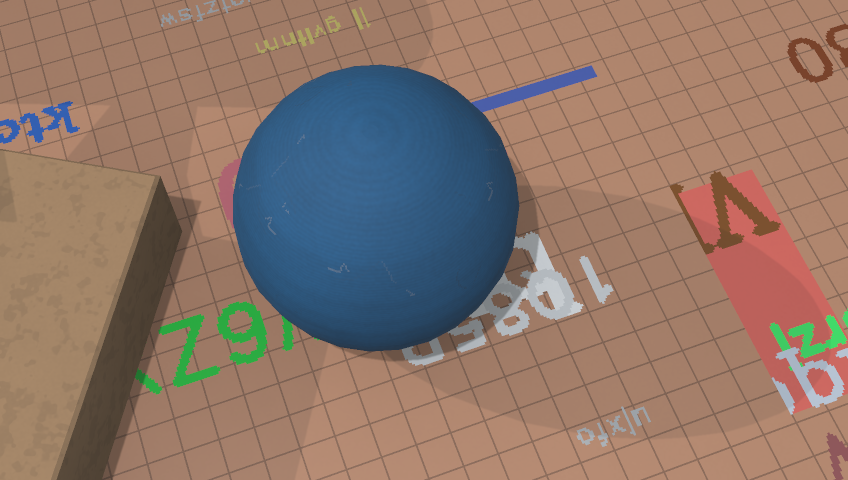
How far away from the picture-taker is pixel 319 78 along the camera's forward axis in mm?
245

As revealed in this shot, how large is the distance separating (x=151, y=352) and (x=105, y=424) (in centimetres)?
2.3

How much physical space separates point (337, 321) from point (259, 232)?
23 millimetres

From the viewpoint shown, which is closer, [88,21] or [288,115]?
[288,115]

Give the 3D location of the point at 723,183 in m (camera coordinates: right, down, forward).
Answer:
(0.073, -0.014, 0.291)

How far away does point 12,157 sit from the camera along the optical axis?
262 millimetres

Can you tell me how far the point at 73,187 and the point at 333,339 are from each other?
6.8cm

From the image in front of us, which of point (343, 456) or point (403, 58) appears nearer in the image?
point (343, 456)

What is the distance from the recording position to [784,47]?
310 mm

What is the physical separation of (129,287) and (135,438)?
35 millimetres

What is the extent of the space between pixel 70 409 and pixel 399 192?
0.079 metres

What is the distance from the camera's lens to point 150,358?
0.270 metres

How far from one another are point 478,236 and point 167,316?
84 mm

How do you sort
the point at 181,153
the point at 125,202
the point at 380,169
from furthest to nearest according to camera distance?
1. the point at 181,153
2. the point at 125,202
3. the point at 380,169

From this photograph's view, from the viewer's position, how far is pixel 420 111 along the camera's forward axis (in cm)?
23.1

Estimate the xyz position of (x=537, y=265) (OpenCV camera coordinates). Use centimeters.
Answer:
(2.7, 0.6, 28.1)

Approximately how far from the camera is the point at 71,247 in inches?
9.92

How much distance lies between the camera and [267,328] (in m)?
0.273

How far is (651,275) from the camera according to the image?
0.279m

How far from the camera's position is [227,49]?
0.310 meters

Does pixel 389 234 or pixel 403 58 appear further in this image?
pixel 403 58

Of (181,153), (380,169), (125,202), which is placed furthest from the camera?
(181,153)

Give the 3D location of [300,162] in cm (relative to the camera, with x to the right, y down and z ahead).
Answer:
(-2.4, -1.5, 22.7)
